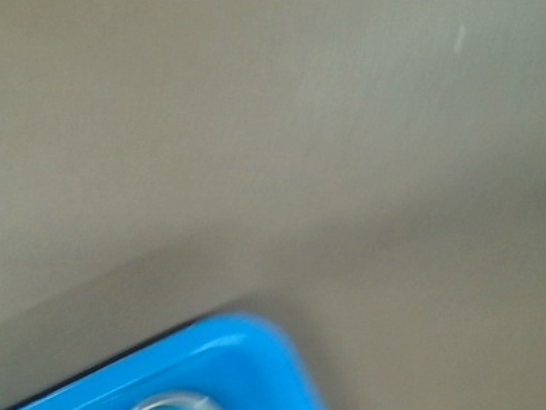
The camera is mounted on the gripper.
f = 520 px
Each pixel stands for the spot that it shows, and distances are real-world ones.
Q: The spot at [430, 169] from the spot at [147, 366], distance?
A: Around 190 millimeters
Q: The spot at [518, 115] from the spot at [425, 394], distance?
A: Around 172 millimeters
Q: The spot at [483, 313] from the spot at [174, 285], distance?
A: Around 183 millimeters
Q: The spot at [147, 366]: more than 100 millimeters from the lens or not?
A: Yes
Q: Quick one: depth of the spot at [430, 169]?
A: Around 305 millimeters
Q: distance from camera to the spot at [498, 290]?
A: Around 314 millimeters
